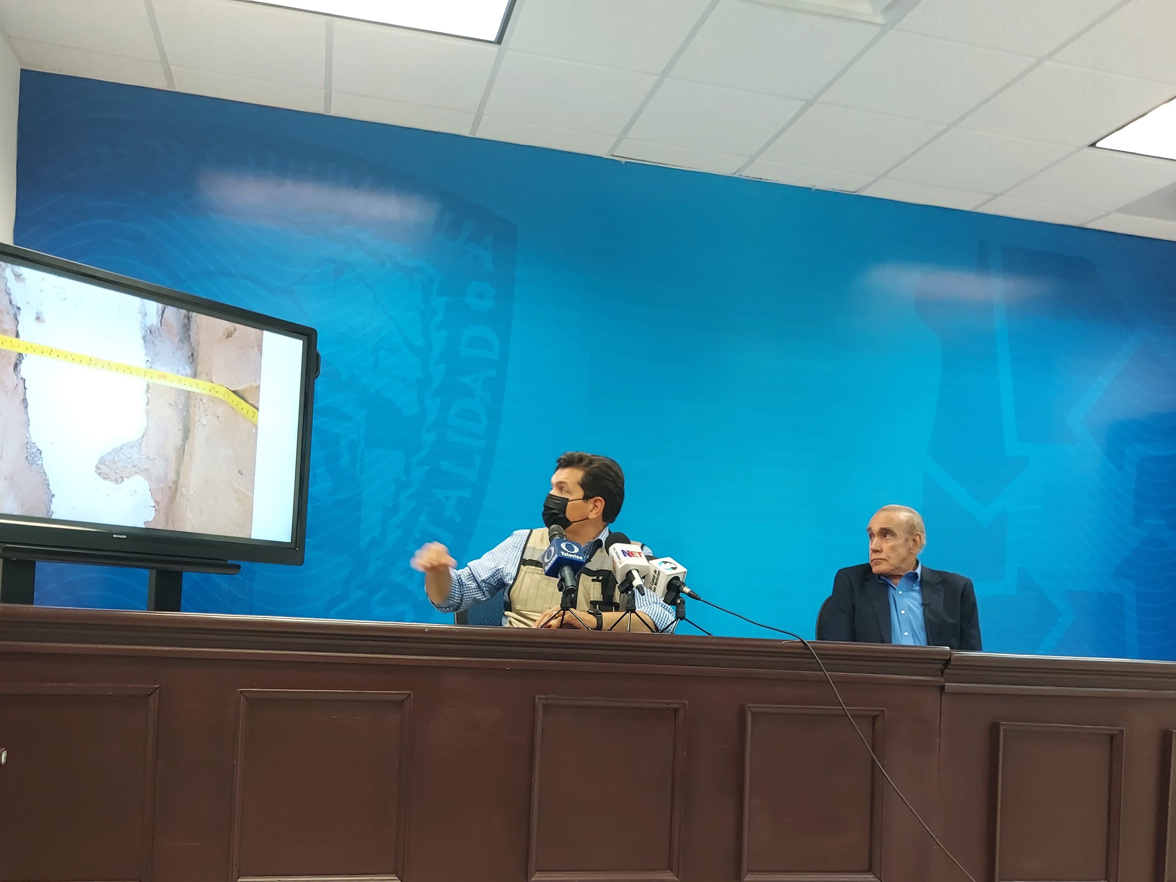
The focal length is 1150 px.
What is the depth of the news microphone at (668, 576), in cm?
293.0
